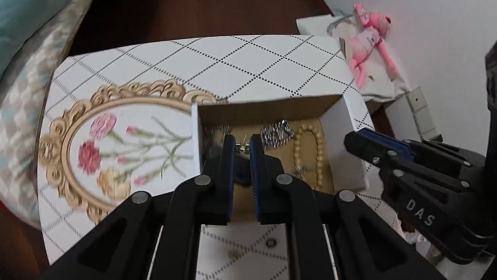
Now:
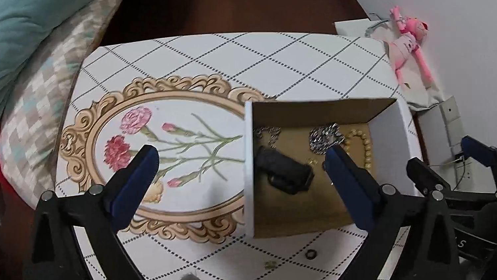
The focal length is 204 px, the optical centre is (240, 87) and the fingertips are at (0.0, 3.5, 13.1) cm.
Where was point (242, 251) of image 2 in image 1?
[205, 241]
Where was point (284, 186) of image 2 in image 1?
[238, 180]
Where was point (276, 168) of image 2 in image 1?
[223, 164]
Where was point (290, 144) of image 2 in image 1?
[243, 141]
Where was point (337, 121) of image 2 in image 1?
[287, 118]
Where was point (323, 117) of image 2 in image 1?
[272, 115]
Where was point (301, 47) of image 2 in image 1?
[252, 49]
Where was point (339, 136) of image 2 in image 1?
[289, 132]
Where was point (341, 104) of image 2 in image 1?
[284, 102]
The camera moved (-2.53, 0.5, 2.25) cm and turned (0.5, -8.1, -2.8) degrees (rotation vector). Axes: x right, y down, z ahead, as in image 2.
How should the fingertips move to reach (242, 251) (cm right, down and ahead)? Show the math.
Match in image 1: (205, 241)
Lens distortion: too large to triangulate
Estimated depth ~ 16.9 cm
Right of the camera ~ 0.2 cm
Down from the camera ~ 17.8 cm
Offset = (right, down, depth) - fingertips = (0.2, 17.8, 16.9) - (0.0, 3.5, 13.1) = (0.2, 14.3, 3.8) cm
Would closing now pinch that exact spot? no
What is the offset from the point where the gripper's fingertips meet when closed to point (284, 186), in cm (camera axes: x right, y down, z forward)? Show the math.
Match in image 1: (238, 180)
Lens distortion: too large to triangulate
Estimated depth ~ 19.8 cm
Right of the camera ~ 4.8 cm
Down from the camera ~ 10.7 cm
Offset = (right, down, depth) - fingertips = (4.8, 10.7, 19.8) - (0.0, 3.5, 13.1) = (4.8, 7.2, 6.7) cm
Would closing now pinch that exact spot? no
